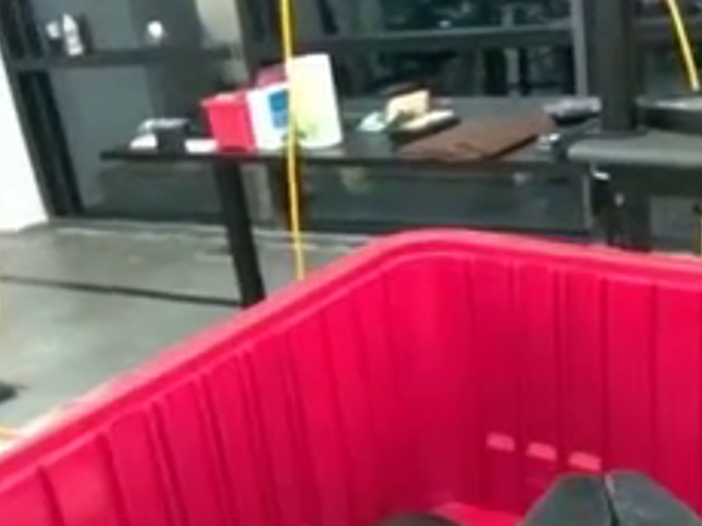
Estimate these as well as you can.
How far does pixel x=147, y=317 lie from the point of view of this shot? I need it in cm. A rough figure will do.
414 cm
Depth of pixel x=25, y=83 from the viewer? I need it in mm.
6042 mm
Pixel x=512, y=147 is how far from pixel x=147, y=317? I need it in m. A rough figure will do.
2.25 m
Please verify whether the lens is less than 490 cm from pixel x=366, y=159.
Yes
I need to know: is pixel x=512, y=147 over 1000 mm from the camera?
Yes
